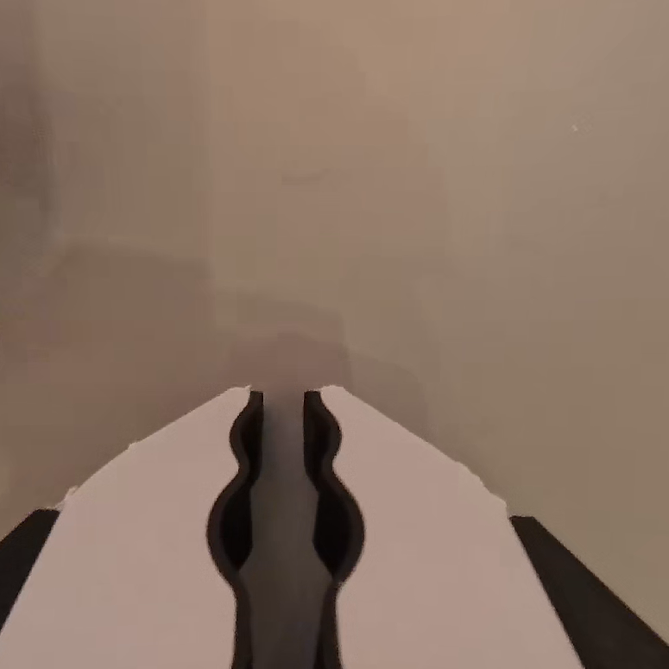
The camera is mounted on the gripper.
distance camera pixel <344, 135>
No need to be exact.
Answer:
about 15 cm
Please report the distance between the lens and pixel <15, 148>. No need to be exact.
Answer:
about 17 cm
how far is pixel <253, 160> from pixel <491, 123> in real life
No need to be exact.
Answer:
about 5 cm
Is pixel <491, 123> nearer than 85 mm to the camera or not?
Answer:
no
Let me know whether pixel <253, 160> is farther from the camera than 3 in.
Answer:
yes
